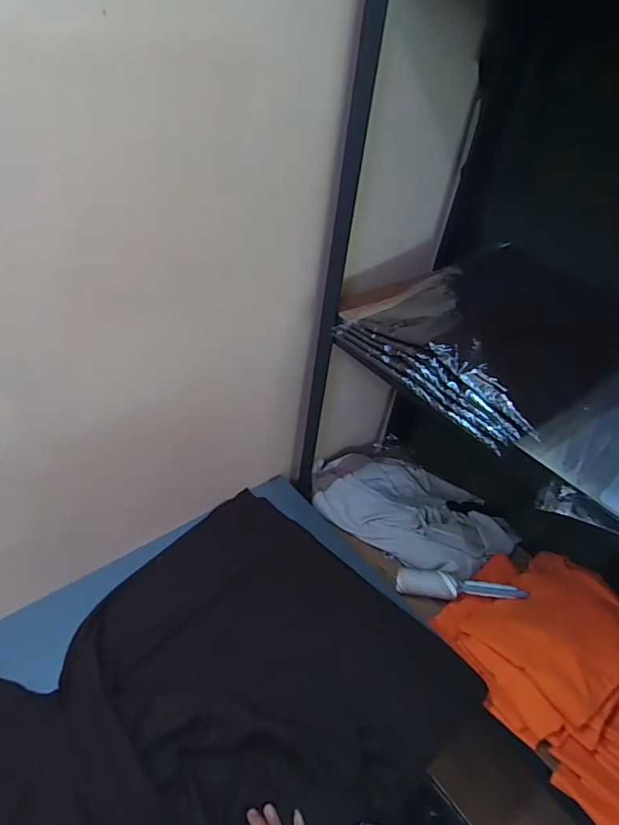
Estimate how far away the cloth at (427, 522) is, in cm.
102.0
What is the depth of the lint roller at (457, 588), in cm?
86.5
